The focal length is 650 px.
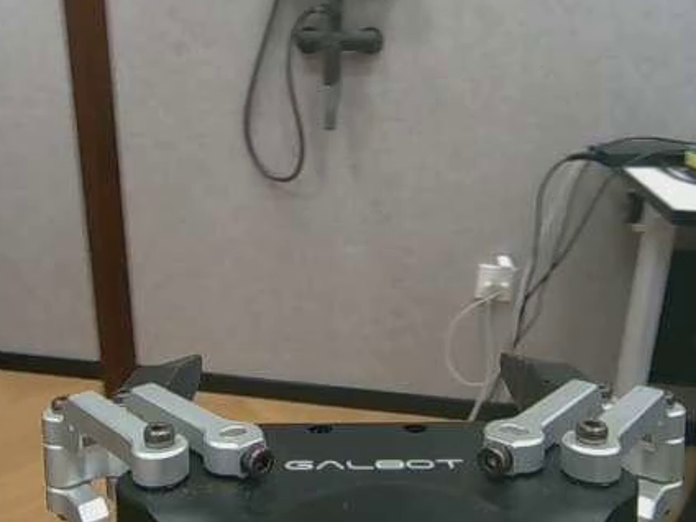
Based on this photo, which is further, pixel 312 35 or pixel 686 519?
pixel 312 35

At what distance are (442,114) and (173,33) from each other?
2.120ft

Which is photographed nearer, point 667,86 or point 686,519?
point 686,519

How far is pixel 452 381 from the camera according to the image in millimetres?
1681

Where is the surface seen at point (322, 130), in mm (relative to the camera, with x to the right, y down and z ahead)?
(-60, -304, 1487)

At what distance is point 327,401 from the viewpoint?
1.740 m

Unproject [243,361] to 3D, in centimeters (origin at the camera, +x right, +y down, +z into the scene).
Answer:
(-27.9, 26.8, 173.6)

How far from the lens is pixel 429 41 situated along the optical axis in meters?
1.391

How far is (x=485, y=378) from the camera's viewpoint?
1670 mm

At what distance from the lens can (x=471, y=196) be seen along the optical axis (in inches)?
59.20

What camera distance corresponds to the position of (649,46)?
4.411 feet

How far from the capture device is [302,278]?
1.628 meters

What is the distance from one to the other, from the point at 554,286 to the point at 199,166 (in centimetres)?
89.6

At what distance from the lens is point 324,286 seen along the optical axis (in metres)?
1.628

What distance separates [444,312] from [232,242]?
0.554 meters

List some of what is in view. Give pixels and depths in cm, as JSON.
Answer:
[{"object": "rack post", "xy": [87, 97], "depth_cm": 71.1}]

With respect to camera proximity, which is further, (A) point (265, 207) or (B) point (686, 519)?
(A) point (265, 207)

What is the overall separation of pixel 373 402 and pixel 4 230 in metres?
1.088
